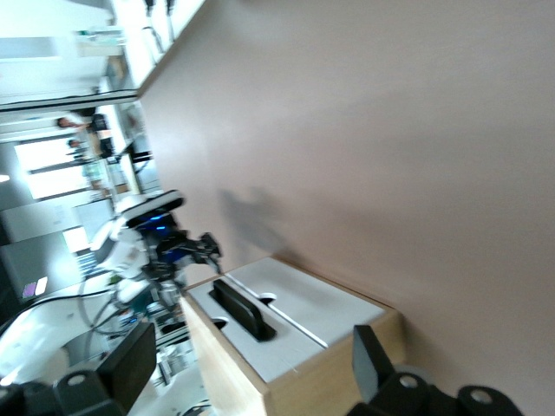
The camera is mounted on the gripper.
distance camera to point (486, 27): 0.26 metres
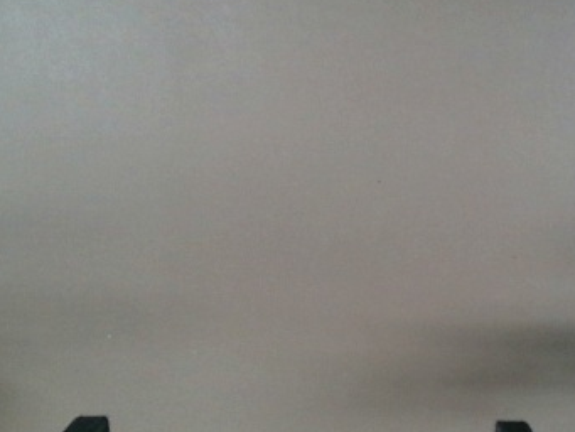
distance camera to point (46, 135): 0.57 metres
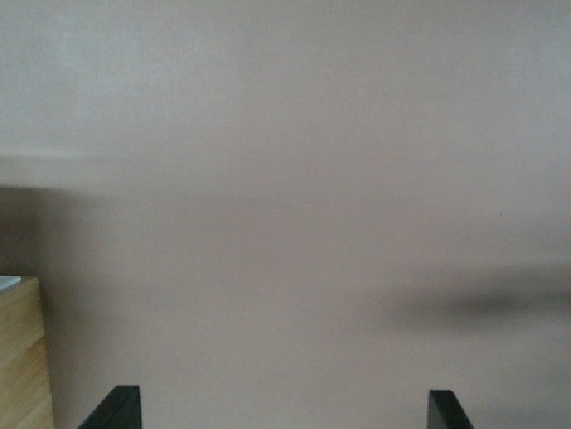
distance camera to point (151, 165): 0.57 metres
